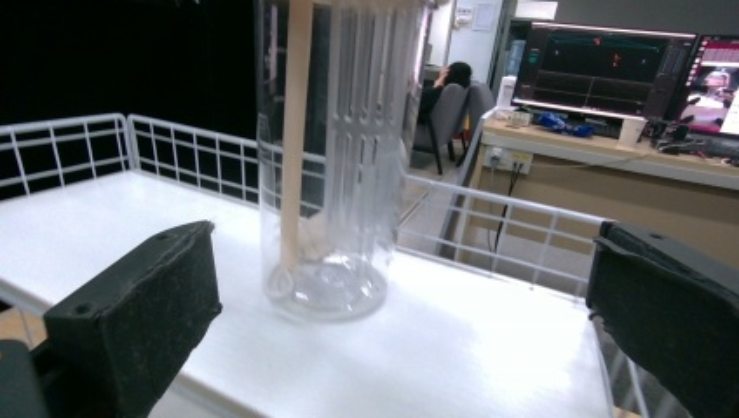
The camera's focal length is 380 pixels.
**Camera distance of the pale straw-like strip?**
The camera is 16.1 cm from the pale straw-like strip.

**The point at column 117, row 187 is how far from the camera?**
Roughly 32.3 cm from the viewpoint.

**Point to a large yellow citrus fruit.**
I can't find the large yellow citrus fruit in this picture.

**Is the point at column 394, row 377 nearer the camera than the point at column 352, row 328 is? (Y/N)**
Y

